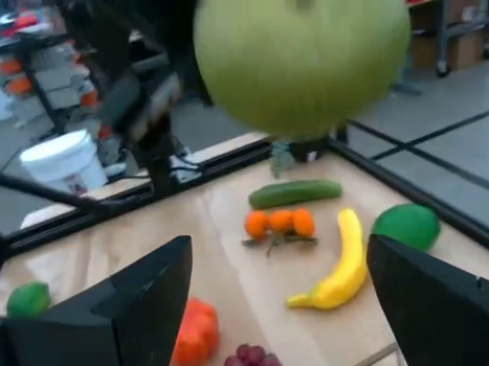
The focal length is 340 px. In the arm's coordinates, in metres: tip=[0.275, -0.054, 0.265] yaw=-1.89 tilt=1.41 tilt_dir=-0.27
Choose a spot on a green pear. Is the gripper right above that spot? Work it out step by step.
Green pear: pixel (299, 58)
Going straight down, the gripper lands: below the picture
Gap right in the picture ~ 0.020 m
Gap up in the picture ~ 0.038 m
Picture right, in the arm's axes = (cos(yaw), sin(yaw)) = (cos(-1.89), sin(-1.89)) = (-0.314, -0.949)
Picture up, in the arm's axes = (-sin(yaw), cos(yaw)) = (0.949, -0.314)
Move = gap right * picture right + gap up * picture up = 0.020 * (-0.314, -0.949) + 0.038 * (0.949, -0.314) = (0.030, -0.031) m
Target = tip + move = (0.275, -0.054) + (0.030, -0.031) = (0.305, -0.085) m
Distance to move = sqrt(0.030**2 + (-0.031)**2) = 0.043 m
Lined up (within 0.02 m)? 0.043 >= 0.02, so no
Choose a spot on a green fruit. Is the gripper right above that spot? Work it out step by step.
Green fruit: pixel (406, 223)
Going straight down, the gripper lands: below the picture
Gap right in the picture ~ 0.135 m
Gap up in the picture ~ 0.253 m
Picture right, in the arm's axes = (cos(yaw), sin(yaw)) = (cos(-1.89), sin(-1.89)) = (-0.314, -0.949)
Picture up, in the arm's axes = (-sin(yaw), cos(yaw)) = (0.949, -0.314)
Move = gap right * picture right + gap up * picture up = 0.135 * (-0.314, -0.949) + 0.253 * (0.949, -0.314) = (0.198, -0.208) m
Target = tip + move = (0.275, -0.054) + (0.198, -0.208) = (0.473, -0.262) m
Distance to move = sqrt(0.198**2 + (-0.208)**2) = 0.287 m
Lined up (within 0.02 m)? 0.287 >= 0.02, so no
